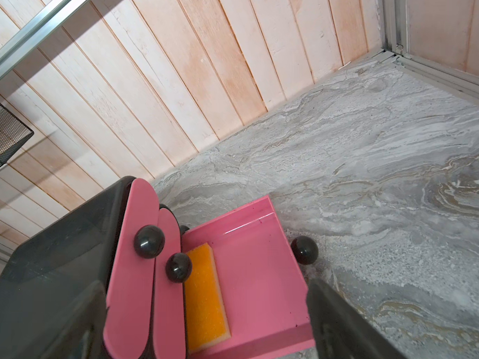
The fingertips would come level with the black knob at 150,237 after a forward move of 11.7 centimetres.
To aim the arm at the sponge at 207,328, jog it 0.3 centimetres left and 20.2 centimetres down.
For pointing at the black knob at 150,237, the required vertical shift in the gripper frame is down.
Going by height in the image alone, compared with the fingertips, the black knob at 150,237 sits higher.
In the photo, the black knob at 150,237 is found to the left of the gripper.
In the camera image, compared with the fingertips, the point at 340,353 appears lower.
